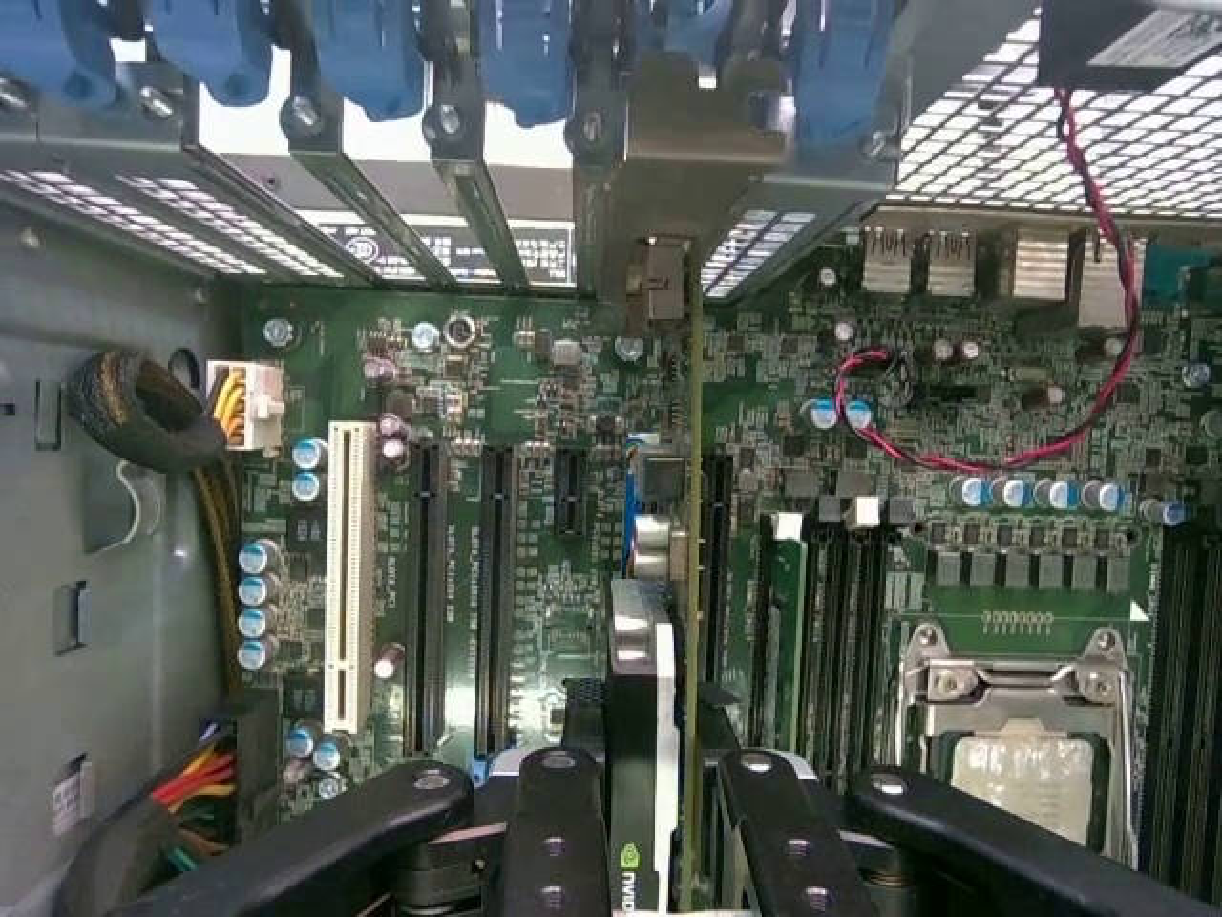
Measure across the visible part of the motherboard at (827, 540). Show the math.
Actual span: about 27.4 cm
Endpoints: (244, 520), (1164, 553)
Span in the image = sqrt((1164 - 244)^2 + (553 - 520)^2) = 921 px
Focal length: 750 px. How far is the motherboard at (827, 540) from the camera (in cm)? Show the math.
Distance = focal length * actual span / span in the image = 750 * 27.4 / 921 = 22.3 cm
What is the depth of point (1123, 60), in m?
0.085
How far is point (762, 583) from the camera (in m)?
0.221
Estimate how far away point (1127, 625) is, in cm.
22.7
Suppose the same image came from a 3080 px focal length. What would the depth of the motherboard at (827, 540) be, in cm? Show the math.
Distance = focal length * actual span / span in the image = 3080 * 27.4 / 921 = 91.6 cm
